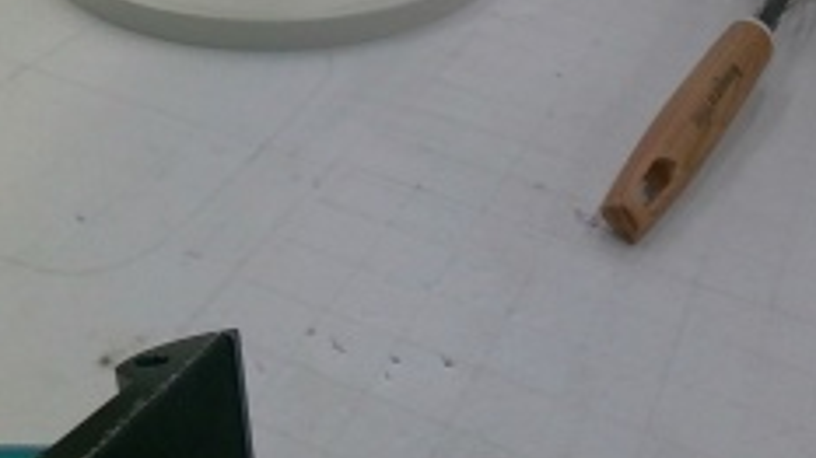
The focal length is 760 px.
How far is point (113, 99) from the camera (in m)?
0.269
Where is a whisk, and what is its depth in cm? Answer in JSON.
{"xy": [670, 145], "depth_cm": 25.2}
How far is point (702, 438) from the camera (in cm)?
20.1
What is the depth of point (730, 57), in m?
0.283
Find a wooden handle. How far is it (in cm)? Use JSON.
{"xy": [702, 106], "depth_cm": 26.5}
